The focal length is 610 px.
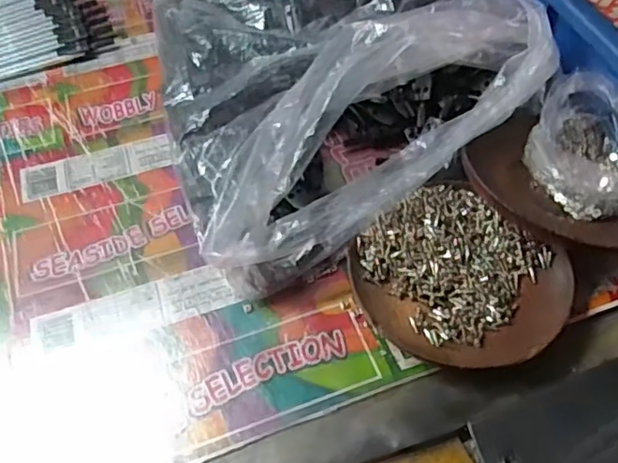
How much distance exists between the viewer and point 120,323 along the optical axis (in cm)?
33.1

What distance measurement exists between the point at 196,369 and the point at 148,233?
3.73 inches

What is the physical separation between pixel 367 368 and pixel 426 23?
8.42 inches

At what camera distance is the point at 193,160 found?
0.380 m

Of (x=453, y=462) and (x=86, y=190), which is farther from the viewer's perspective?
(x=86, y=190)

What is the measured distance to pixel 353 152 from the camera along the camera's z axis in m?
0.394

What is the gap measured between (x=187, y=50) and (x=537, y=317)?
0.286 metres

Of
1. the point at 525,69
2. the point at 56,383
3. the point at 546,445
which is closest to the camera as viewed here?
the point at 546,445

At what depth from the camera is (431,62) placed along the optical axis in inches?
15.11

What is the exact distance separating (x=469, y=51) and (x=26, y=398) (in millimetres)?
317

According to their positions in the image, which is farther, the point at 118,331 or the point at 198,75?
the point at 198,75

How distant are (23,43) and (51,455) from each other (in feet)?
1.043

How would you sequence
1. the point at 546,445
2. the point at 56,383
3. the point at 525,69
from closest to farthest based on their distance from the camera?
1. the point at 546,445
2. the point at 56,383
3. the point at 525,69

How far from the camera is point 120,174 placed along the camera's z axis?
1.292 feet

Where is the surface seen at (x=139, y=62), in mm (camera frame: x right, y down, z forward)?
(-128, -128, 458)

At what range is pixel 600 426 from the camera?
0.927 feet

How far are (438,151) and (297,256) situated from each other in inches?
4.04

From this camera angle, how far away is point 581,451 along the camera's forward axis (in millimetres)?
278

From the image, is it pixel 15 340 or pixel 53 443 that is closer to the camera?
pixel 53 443

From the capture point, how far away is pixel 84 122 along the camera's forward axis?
1.379 ft

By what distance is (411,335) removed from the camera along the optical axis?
0.303m

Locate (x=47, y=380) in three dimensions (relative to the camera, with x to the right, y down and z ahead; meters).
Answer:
(-0.130, 0.074, 0.315)

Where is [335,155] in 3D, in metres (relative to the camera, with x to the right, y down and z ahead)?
(0.018, -0.050, 0.396)
